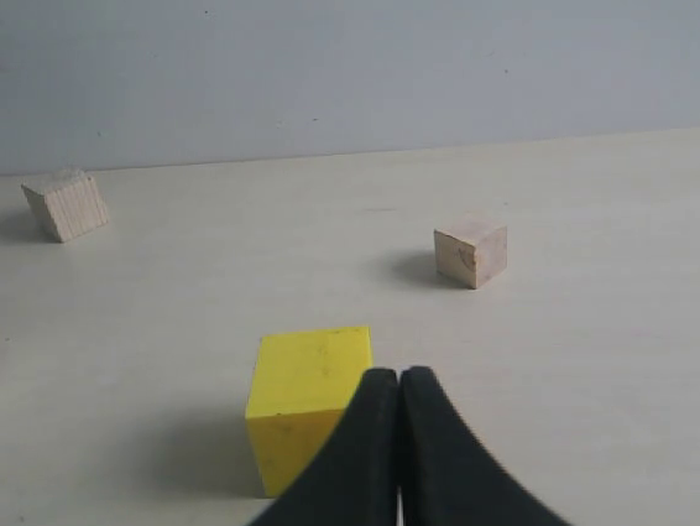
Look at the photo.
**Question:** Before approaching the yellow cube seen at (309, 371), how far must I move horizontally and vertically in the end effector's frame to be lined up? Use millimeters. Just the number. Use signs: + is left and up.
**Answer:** [41, -96]

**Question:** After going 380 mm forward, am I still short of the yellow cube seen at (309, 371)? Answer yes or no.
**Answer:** no

